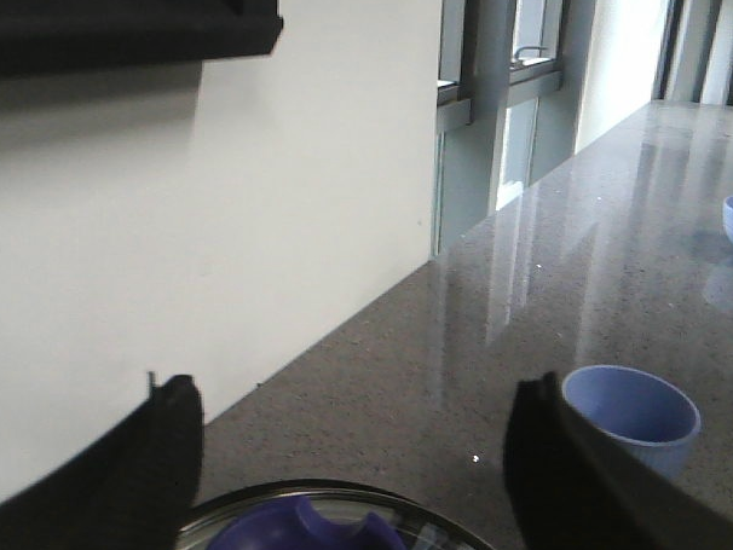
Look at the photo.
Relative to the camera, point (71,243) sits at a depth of 36.3 cm.
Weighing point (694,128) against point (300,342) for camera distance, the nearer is point (300,342).
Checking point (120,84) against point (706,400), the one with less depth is point (120,84).
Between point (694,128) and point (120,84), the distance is 173.8 cm.
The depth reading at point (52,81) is 32.4 cm.
